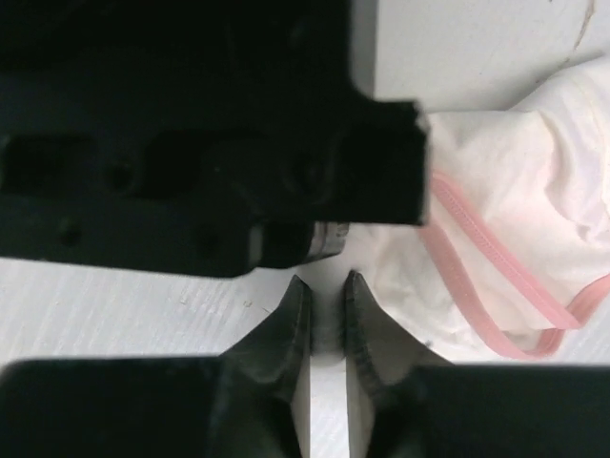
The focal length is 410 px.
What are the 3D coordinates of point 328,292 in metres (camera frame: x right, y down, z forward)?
(0.009, 0.024, 0.161)

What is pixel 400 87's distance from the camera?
0.147 m

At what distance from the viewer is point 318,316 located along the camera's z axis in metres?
0.163

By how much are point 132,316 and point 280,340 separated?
0.099 metres

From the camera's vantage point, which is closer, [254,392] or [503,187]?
[254,392]

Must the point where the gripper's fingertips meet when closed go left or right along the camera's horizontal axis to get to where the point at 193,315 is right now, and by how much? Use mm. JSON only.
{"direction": "left", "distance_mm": 51}

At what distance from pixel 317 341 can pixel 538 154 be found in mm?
108

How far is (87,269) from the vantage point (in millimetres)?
159

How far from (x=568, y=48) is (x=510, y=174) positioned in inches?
2.14

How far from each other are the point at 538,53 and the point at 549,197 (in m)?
0.053

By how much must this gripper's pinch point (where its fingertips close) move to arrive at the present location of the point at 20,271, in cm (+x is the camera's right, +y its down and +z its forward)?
(-11.3, -0.2, 1.0)

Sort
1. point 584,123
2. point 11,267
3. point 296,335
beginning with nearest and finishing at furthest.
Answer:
point 296,335 → point 584,123 → point 11,267

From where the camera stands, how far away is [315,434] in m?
0.174

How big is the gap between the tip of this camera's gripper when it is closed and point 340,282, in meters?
0.013

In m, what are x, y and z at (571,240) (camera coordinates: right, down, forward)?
(0.100, 0.004, 0.147)

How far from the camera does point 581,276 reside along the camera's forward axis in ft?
0.496

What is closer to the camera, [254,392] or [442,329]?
[254,392]

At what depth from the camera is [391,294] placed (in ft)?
0.519

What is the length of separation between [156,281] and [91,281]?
0.024m

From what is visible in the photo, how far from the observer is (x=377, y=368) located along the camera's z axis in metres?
0.066

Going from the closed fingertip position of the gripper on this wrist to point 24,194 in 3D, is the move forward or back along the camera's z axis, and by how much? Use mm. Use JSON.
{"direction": "back", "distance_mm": 90}

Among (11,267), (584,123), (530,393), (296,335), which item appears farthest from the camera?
(11,267)

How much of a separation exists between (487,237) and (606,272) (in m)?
0.054

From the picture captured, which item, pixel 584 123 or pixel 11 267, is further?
pixel 11 267

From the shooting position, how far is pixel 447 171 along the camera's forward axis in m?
0.142

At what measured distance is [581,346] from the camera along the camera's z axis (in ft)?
0.547

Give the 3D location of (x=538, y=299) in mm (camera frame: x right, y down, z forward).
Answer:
(89, 27, 150)
